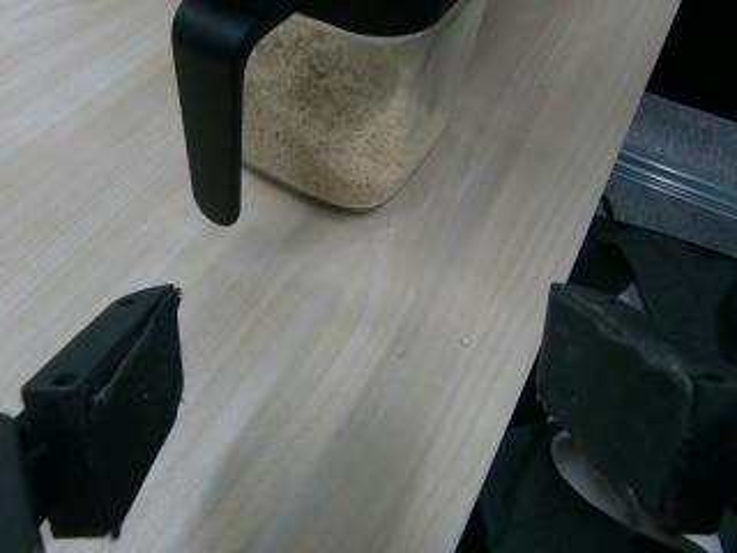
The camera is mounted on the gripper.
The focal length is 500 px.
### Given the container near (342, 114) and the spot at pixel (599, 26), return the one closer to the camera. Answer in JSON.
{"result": "container near (342, 114)"}

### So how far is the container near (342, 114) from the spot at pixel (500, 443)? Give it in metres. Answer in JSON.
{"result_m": 0.107}

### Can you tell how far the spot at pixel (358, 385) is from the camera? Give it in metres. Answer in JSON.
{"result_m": 0.141}

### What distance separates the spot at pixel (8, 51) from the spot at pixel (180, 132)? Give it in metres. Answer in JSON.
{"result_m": 0.096}

